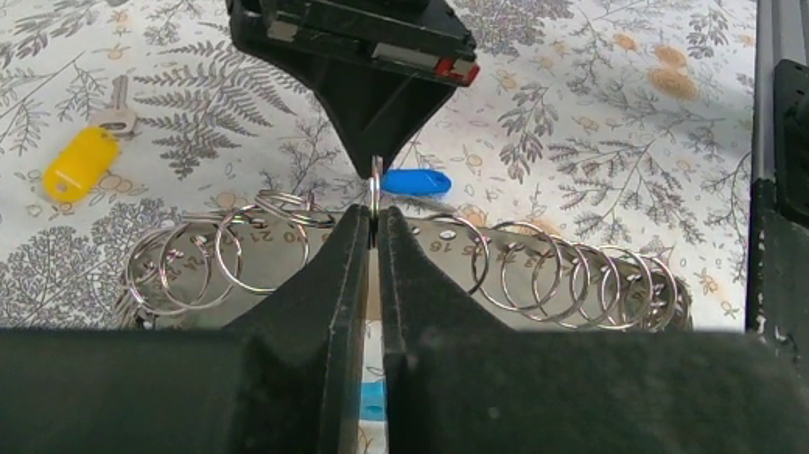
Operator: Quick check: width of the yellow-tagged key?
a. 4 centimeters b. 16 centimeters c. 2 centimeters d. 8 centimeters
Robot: c
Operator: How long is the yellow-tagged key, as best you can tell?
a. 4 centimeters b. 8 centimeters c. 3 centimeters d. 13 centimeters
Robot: a
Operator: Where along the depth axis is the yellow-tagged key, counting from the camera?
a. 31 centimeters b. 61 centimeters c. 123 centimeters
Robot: a
